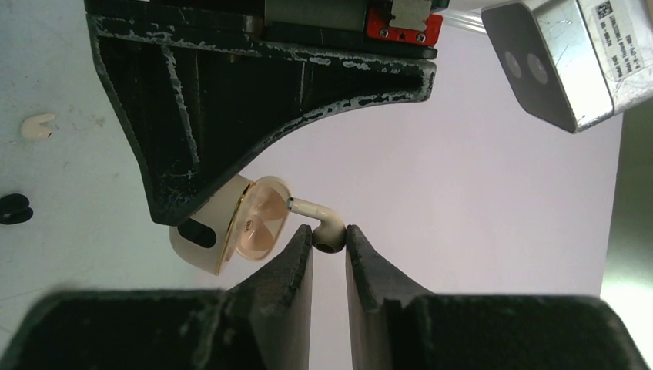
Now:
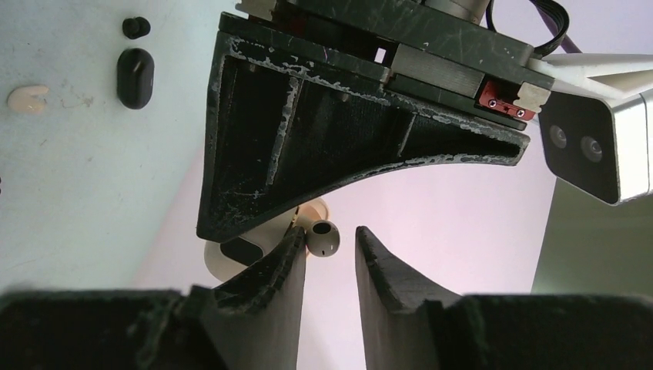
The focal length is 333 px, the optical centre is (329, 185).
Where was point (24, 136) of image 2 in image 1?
[45, 160]
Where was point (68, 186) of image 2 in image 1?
[101, 202]
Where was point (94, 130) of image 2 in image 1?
[113, 148]
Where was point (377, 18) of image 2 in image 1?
out of view
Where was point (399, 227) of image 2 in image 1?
[442, 199]
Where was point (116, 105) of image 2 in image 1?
hidden
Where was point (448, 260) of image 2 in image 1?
[503, 228]
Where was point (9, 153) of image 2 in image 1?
[35, 178]
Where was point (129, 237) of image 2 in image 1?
hidden
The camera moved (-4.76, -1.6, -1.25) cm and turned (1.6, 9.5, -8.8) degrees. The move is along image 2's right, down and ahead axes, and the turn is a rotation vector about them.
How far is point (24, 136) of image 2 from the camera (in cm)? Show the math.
Match in image 1: (45, 160)
Lens distortion: small
Corrected for the turn = (45, 160) rotated by (-1.6, -9.5, 8.8) degrees = (-57, 110)
Disparity in x = -57 - 24 = -81 px
Pixels from centre = -57 - 329 = -386 px
Depth = (focal length * move right - pixels from centre * move ahead) / disparity = (333 * (-4.76) - (-386) * (-1.25)) / (-81) = (-1585.08 - 482.5) / (-81) = -2067.58 / (-81) = 25.5 cm
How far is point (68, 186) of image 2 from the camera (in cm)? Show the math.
Match in image 1: (101, 202)
Lens distortion: small
Corrected for the turn = (101, 202) rotated by (-1.6, -9.5, 8.8) degrees = (8, 170)
Disparity in x = 8 - 68 = -60 px
Pixels from centre = 8 - 329 = -321 px
Depth = (focal length * move right - pixels from centre * move ahead) / disparity = (333 * (-4.76) - (-321) * (-1.25)) / (-60) = (-1585.08 - 401.25) / (-60) = -1986.33 / (-60) = 33.1 cm
